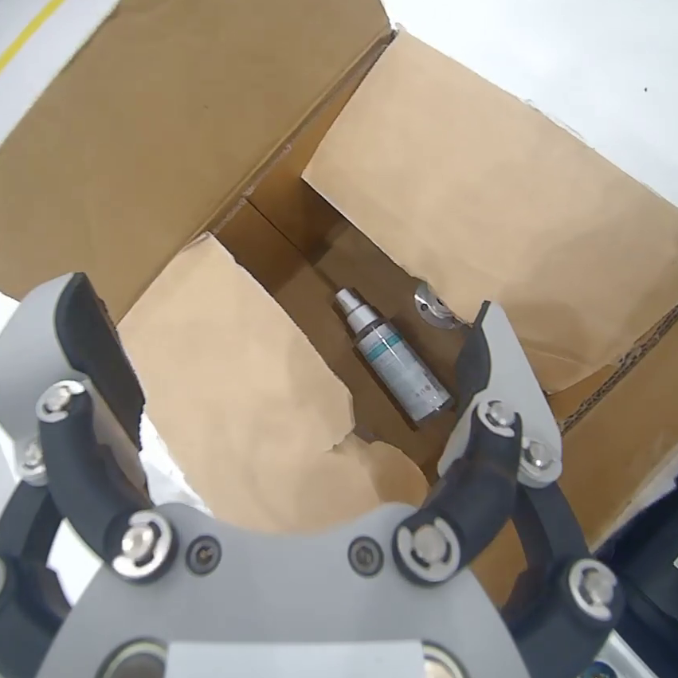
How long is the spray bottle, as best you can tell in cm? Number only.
13.7
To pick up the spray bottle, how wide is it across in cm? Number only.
3.8
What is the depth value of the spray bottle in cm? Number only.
32.6
